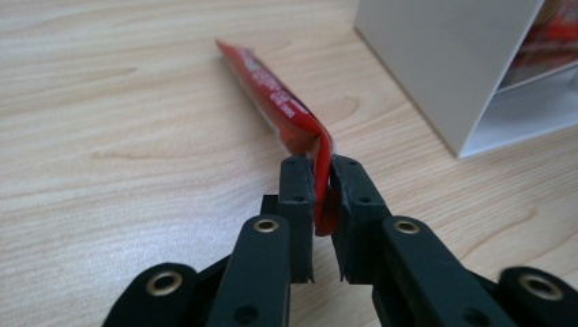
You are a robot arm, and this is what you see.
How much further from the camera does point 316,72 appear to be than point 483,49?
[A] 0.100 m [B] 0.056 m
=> [B] 0.056 m
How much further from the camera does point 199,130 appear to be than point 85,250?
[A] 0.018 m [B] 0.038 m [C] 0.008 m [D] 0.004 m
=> [B] 0.038 m
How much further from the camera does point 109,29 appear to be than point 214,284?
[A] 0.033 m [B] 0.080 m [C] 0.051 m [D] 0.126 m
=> [D] 0.126 m
